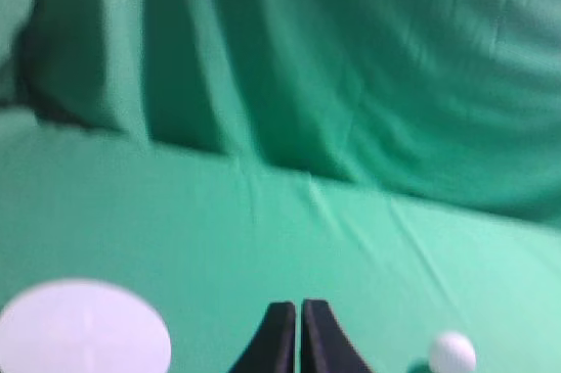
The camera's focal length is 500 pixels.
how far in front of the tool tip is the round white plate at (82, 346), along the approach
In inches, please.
7.4 in
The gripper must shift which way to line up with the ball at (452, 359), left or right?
right
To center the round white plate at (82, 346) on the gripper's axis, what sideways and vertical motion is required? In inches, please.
5.8 in to the left, then 5.6 in down
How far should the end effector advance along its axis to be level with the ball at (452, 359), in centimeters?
24.6 cm
